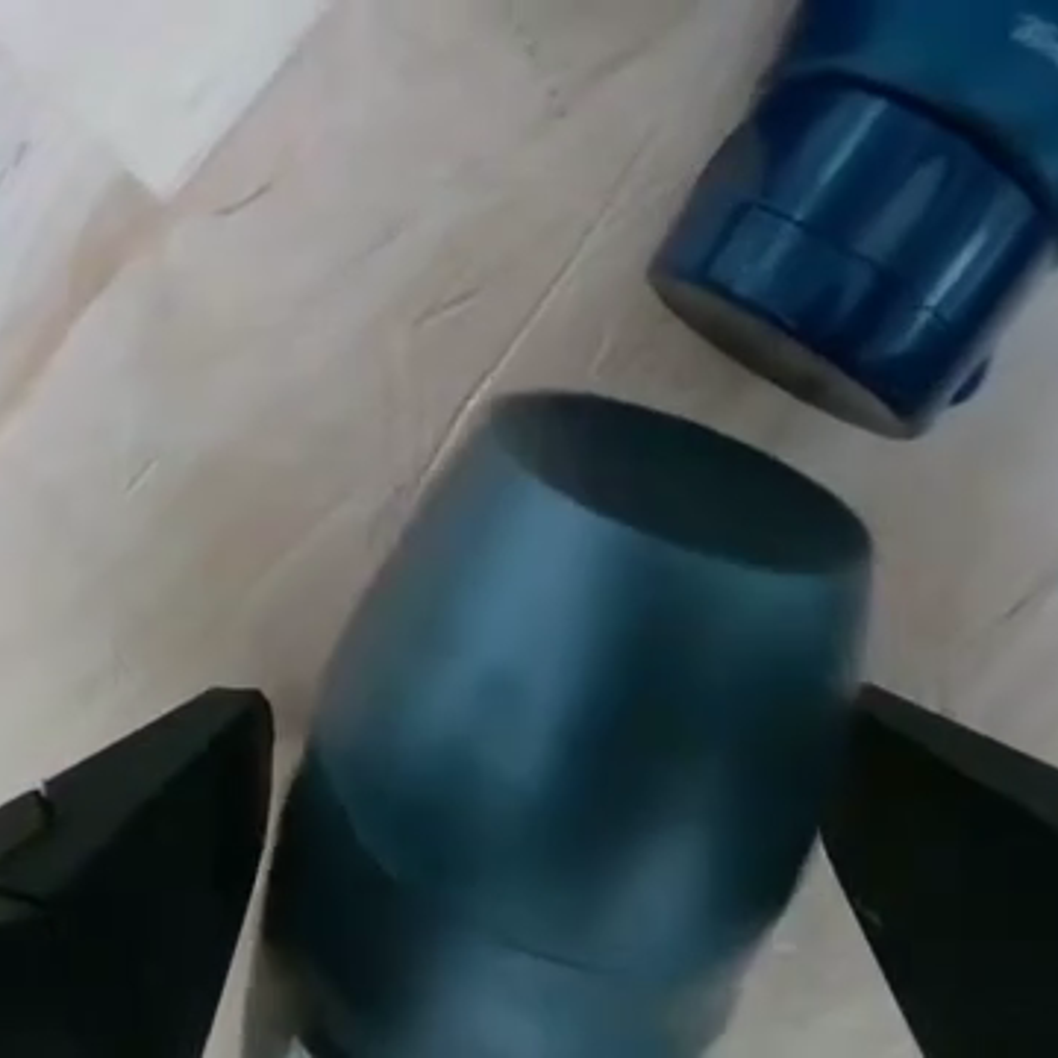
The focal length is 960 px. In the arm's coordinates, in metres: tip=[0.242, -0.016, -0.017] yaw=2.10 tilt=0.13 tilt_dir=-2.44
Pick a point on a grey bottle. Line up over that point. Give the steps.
Grey bottle: at (577, 721)
Spot straight below the gripper: (539, 705)
Gap right in the image ≈ 0.001 m
Gap up in the image ≈ 0.012 m
Image right, in the arm's axes = (cos(yaw), sin(yaw)) = (cos(2.10), sin(2.10)) = (-0.505, 0.863)
Image up, in the arm's axes = (-sin(yaw), cos(yaw)) = (-0.863, -0.505)
Move = gap right × image right + gap up × image up = 0.001 × (-0.505, 0.863) + 0.012 × (-0.863, -0.505) = (-0.011, -0.005) m
Goal = tip + move = (0.242, -0.016) + (-0.011, -0.005) = (0.231, -0.021) m
Distance to move = √((-0.011)² + (-0.005)²) = 0.012 m
Lined up already (within 0.02 m)? 0.012 < 0.02, so yes
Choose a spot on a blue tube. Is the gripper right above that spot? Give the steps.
Blue tube: at (974, 148)
Spot straight below the gripper: (539, 705)
Gap right in the image ≈ 0.030 m
Gap up in the image ≈ 0.055 m
Image right, in the arm's axes = (cos(yaw), sin(yaw)) = (cos(2.10), sin(2.10)) = (-0.505, 0.863)
Image up, in the arm's axes = (-sin(yaw), cos(yaw)) = (-0.863, -0.505)
Move = gap right × image right + gap up × image up = 0.030 × (-0.505, 0.863) + 0.055 × (-0.863, -0.505) = (-0.063, -0.002) m
Goal = tip + move = (0.242, -0.016) + (-0.063, -0.002) = (0.179, -0.018) m
Distance to move = √((-0.063)² + (-0.002)²) = 0.063 m
Lined up (within 0.02 m)? 0.063 ≥ 0.02, so no
